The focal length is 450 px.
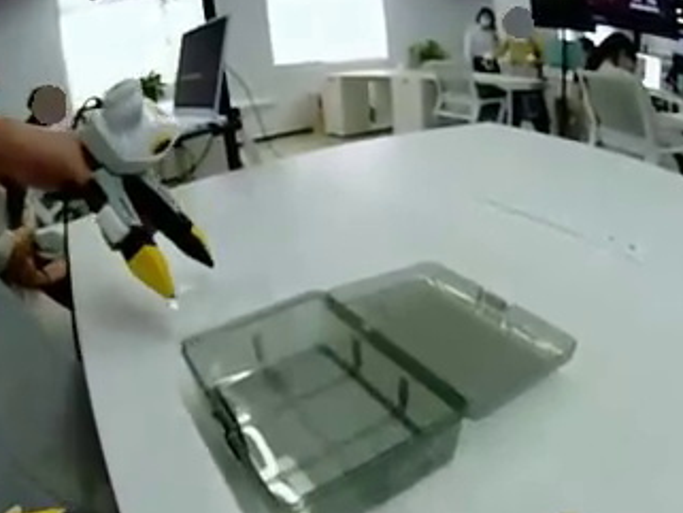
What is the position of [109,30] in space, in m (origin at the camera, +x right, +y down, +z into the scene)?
(-2.382, -2.512, 3.925)

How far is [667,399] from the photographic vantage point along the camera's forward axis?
265 millimetres

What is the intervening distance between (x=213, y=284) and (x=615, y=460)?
16.25 inches

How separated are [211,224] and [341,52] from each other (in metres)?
5.248

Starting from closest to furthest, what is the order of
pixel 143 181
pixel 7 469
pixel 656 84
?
1. pixel 7 469
2. pixel 143 181
3. pixel 656 84

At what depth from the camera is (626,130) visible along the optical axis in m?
1.789

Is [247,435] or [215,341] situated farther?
[215,341]

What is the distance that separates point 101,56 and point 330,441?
5.024m

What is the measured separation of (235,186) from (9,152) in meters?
0.504

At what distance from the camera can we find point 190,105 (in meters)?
1.048

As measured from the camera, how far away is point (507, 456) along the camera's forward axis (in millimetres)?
243

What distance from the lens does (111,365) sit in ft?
1.151

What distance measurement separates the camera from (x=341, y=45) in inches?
205.32

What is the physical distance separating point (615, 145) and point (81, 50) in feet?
15.694

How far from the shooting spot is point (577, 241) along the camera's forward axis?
516 mm

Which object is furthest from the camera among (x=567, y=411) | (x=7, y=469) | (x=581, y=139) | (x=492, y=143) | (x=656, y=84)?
(x=581, y=139)

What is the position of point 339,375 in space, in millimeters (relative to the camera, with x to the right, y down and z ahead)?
(-1, 87, 322)

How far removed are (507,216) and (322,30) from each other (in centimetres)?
523.7

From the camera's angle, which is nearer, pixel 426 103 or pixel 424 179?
pixel 424 179

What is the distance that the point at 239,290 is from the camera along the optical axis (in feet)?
1.492

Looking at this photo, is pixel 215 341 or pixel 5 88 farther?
pixel 5 88

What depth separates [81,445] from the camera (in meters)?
0.282

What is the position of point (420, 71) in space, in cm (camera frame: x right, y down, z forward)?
(72.8, -171.1, 385.1)
